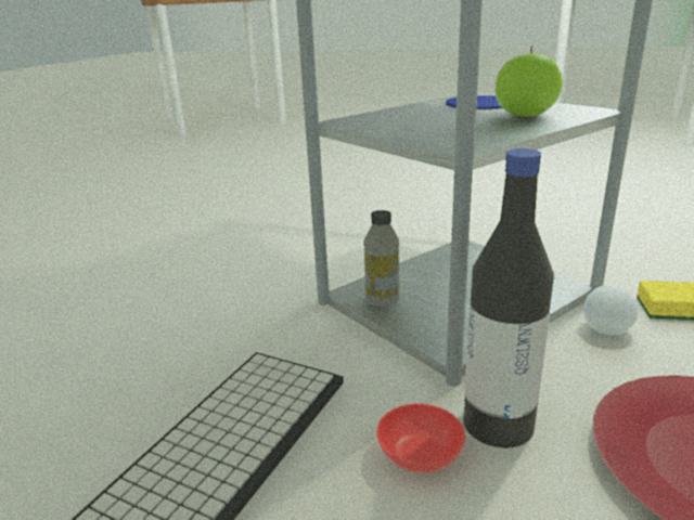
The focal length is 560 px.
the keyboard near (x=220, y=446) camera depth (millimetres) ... 577
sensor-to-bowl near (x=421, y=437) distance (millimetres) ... 595
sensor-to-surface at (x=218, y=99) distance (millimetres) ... 2773
